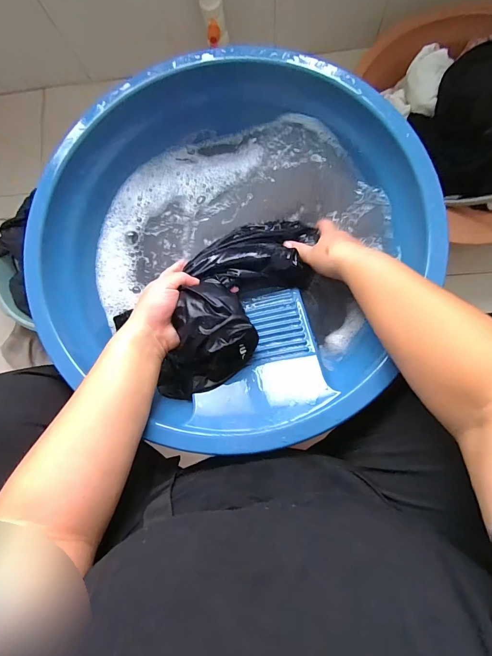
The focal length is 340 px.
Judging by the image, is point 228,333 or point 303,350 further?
point 303,350

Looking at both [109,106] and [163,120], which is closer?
[109,106]

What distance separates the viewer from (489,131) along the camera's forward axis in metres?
0.604

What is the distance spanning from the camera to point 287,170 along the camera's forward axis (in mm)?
485

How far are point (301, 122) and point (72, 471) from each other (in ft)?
1.640

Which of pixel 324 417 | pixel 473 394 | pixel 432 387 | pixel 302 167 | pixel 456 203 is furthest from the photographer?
pixel 456 203

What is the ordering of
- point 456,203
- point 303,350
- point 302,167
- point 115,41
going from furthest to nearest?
point 115,41, point 456,203, point 302,167, point 303,350

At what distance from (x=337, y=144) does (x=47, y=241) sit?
40.3cm

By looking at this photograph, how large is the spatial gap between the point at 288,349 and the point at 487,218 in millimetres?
529

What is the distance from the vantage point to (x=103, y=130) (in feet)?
1.478

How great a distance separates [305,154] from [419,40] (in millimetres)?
501

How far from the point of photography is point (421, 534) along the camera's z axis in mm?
210

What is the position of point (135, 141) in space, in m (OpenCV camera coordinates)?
(-0.159, -0.267, 0.490)

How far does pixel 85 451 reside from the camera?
1.007 ft

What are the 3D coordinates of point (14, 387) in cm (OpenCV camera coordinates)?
(-27.4, 7.0, 40.6)

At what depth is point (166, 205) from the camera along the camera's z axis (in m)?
0.510

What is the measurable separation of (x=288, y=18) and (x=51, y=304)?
85.1 cm

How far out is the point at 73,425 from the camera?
318 millimetres

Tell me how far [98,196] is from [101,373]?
0.278 m

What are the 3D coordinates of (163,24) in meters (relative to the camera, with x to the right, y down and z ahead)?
(-0.197, -0.726, 0.818)

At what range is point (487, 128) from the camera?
1.987 feet

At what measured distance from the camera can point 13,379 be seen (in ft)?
1.324
